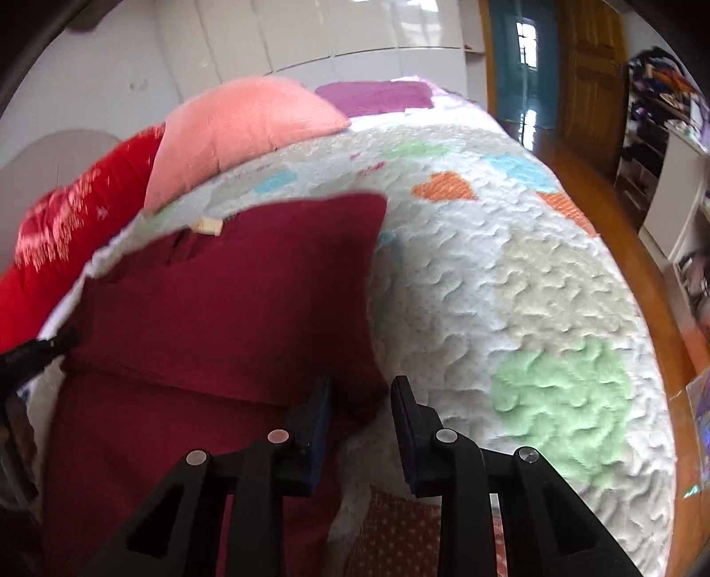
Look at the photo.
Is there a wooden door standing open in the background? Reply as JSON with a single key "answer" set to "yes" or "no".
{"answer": "yes"}
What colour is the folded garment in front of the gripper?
Dark red, or maroon
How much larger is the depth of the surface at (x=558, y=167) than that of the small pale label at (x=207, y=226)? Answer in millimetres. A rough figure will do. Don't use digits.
one thousand sixty-eight millimetres
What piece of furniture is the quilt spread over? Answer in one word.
Bed
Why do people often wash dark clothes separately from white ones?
Dye from dark clothes can run in the wash and stain the white ones.
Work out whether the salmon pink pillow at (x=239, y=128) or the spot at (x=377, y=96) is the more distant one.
the spot at (x=377, y=96)
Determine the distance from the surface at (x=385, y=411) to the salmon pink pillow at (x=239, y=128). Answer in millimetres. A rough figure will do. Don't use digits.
four hundred eighty-nine millimetres
